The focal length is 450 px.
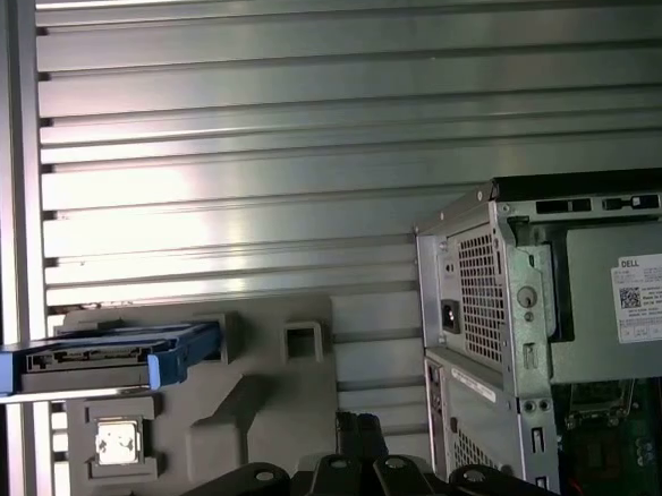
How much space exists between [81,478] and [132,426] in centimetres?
6.3

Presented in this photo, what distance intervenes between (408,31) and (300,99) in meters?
0.112

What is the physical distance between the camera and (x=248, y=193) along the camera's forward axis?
1.236 ft

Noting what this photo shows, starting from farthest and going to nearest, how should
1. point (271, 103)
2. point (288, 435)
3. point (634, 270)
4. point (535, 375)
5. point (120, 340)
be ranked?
point (271, 103), point (288, 435), point (120, 340), point (634, 270), point (535, 375)

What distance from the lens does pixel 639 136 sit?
39.5cm

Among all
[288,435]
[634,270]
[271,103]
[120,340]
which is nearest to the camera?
[634,270]

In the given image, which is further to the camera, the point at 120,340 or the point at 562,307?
the point at 120,340

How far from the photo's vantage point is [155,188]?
1.228ft

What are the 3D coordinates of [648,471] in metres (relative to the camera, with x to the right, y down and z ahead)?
(0.254, 0.179, 0.352)

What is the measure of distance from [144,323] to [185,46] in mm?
236

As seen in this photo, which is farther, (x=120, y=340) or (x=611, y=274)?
(x=120, y=340)

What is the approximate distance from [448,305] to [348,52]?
0.230 meters

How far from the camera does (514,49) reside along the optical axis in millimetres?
397

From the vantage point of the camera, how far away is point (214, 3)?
1.276 ft

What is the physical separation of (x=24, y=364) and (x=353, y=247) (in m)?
0.241

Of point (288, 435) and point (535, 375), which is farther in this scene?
point (288, 435)

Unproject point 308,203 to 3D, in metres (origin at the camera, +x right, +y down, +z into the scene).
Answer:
(-0.019, -0.037, 0.378)

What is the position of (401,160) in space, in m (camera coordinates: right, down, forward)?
(0.060, -0.074, 0.384)

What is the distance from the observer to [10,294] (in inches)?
14.23

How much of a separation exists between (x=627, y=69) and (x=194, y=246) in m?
0.407

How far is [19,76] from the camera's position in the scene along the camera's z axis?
377 millimetres

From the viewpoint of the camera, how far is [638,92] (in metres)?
0.398

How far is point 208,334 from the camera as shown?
0.960ft
